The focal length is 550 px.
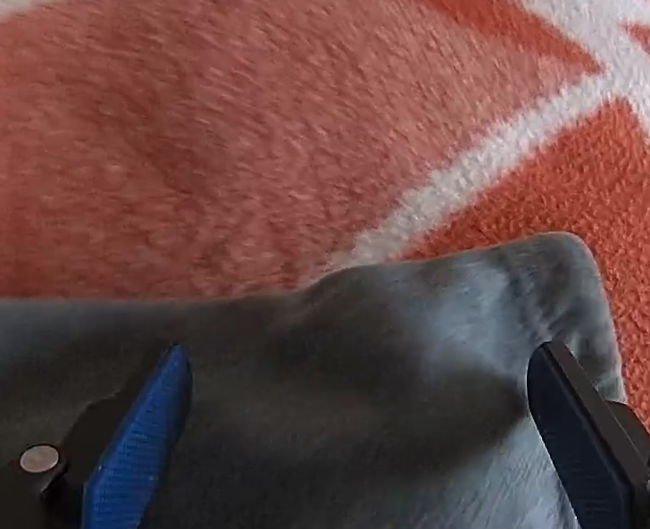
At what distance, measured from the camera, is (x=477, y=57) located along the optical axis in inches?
9.80

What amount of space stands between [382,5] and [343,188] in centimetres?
10.6

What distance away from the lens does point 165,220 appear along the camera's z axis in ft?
0.623

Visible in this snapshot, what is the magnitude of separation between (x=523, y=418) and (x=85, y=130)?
180 mm

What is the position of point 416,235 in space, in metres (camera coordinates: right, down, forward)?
(0.035, -0.011, 0.208)

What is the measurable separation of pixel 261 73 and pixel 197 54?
0.029 metres

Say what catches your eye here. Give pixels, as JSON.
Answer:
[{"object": "grey fleece pants", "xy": [353, 503]}]

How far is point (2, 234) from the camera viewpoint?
172mm

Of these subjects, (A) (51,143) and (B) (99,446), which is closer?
(B) (99,446)

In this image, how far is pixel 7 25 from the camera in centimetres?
20.0

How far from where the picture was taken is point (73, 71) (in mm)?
201

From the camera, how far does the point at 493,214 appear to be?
22.0 centimetres

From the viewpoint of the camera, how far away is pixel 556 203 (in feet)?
0.757

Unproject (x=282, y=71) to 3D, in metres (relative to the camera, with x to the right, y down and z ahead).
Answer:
(-0.018, -0.080, 0.219)

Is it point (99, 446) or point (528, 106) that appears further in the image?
point (528, 106)

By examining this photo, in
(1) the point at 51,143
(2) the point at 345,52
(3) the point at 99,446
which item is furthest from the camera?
(2) the point at 345,52

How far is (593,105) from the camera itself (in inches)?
10.35

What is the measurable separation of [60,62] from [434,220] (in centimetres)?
16.9
